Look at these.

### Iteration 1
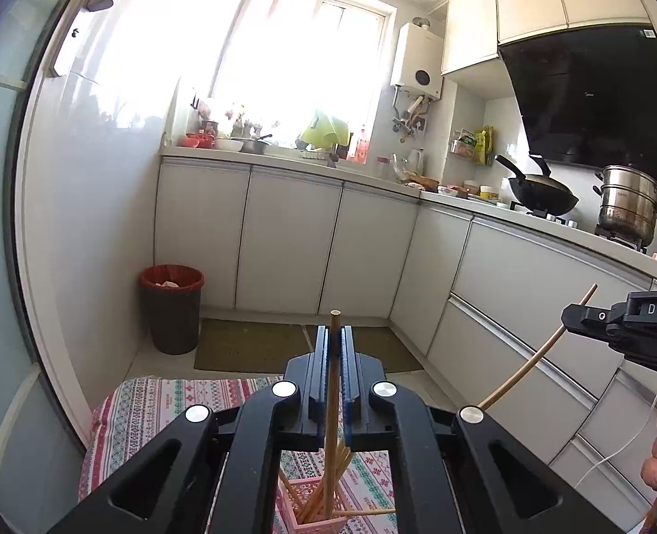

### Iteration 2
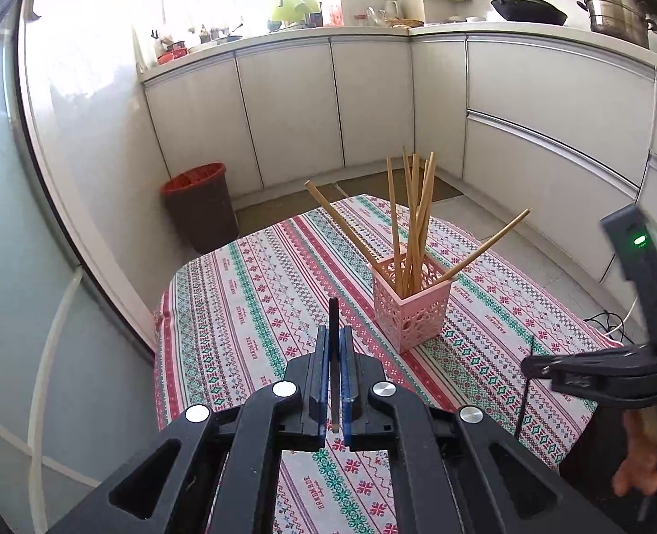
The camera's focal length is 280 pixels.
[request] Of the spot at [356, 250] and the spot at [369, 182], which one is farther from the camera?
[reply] spot at [369, 182]
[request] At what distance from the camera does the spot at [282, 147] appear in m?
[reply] 1.15
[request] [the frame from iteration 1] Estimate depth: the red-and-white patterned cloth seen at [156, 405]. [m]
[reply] 0.43
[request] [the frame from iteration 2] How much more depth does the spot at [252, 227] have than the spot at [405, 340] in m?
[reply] 0.82
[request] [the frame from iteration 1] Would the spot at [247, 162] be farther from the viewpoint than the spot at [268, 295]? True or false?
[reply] false
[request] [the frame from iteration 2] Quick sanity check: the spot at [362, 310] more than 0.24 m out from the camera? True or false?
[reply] true
